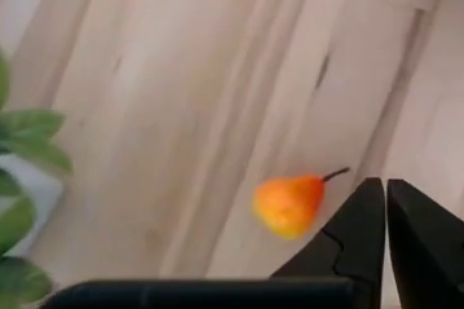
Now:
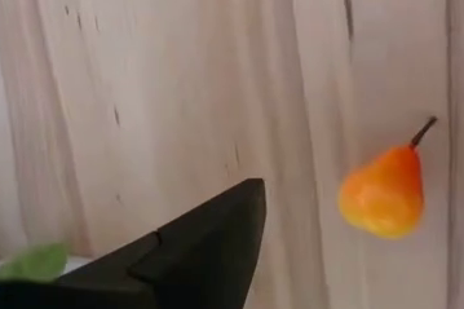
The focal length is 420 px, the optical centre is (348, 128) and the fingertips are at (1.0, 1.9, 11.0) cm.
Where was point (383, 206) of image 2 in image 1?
[284, 208]
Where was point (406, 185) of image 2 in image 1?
[307, 203]
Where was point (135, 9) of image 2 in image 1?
out of view
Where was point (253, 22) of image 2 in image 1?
[254, 49]
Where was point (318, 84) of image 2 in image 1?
[279, 108]
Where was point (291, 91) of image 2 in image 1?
[257, 105]
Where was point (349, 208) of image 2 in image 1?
[259, 202]
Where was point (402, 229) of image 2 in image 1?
[291, 231]
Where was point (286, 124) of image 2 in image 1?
[242, 125]
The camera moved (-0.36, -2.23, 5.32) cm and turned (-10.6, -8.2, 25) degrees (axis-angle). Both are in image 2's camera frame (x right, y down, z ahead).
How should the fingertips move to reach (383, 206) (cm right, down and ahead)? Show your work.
In image 1: (284, 208)
Lens distortion: small
Without the rotation = (284, 208) rotated by (10.6, 8.2, -25) degrees = (366, 137)
Shift in y = 137 − 206 = -69 px
Pixels from centre = 137 − 128 = 9 px
Depth = (focal length × move down − pixels from centre × move ahead) ÷ shift = (420 × (-2.23) − 9 × 5.32) ÷ (-69) = (-936.6 − 47.88) ÷ (-69) = -984.48 ÷ (-69) = 14.3 cm
Right of the camera = (x − centre x) × depth ÷ focal length = (383 − 348) × 14.3 ÷ 420 = 1.2 cm
Down from the camera = (y − centre y) × depth ÷ focal length = (206 − 128) × 14.3 ÷ 420 = 2.7 cm
From the fingertips = (right, down, depth) − fingertips = (1.2, 2.7, 14.3) − (1.0, 1.9, 11.0) = (0.2, 0.8, 3.3) cm
Is that point where the fingertips would close? no
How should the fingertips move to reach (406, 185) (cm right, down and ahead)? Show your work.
In image 1: (307, 203)
Lens distortion: small
Without the rotation = (307, 203) rotated by (10.6, 8.2, -25) degrees = (384, 124)
Shift in y = 124 − 185 = -61 px
Pixels from centre = 124 − 128 = -4 px
Depth = (focal length × move down − pixels from centre × move ahead) ÷ shift = (420 × (-2.23) − (-4) × 5.32) ÷ (-61) = (-936.6 − (-21.28)) ÷ (-61) = -915.32 ÷ (-61) = 15.0 cm
Right of the camera = (x − centre x) × depth ÷ focal length = (406 − 348) × 15.0 ÷ 420 = 2.1 cm
Down from the camera = (y − centre y) × depth ÷ focal length = (185 − 128) × 15.0 ÷ 420 = 2.0 cm
From the fingertips = (right, down, depth) − fingertips = (2.1, 2.0, 15.0) − (1.0, 1.9, 11.0) = (1.1, 0.1, 4.0) cm
Is that point where the fingertips would close? no
